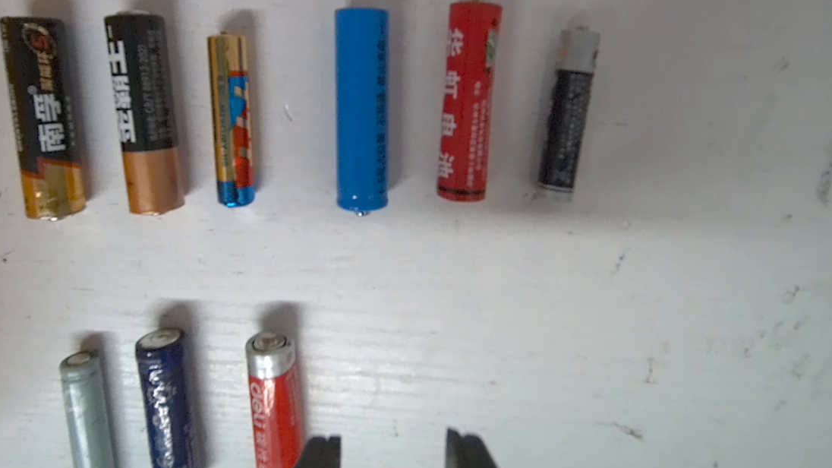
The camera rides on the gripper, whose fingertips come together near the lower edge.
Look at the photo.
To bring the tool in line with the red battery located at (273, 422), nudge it left.
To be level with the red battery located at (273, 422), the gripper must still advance 36mm.
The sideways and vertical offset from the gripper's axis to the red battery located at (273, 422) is 31mm left and 34mm down.
